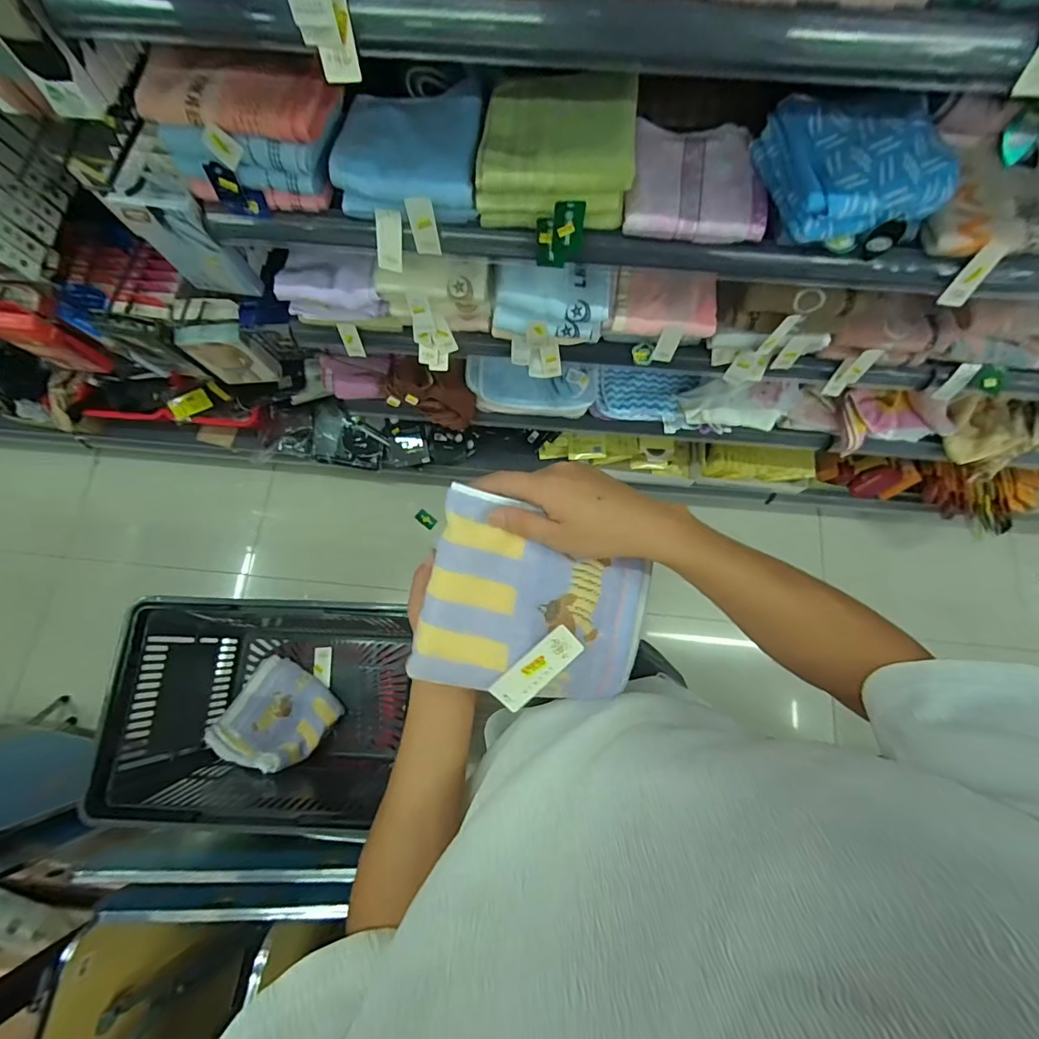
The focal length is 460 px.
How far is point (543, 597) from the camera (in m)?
0.377
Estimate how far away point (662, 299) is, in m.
0.797
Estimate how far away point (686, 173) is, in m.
0.625
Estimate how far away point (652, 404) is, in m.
1.119
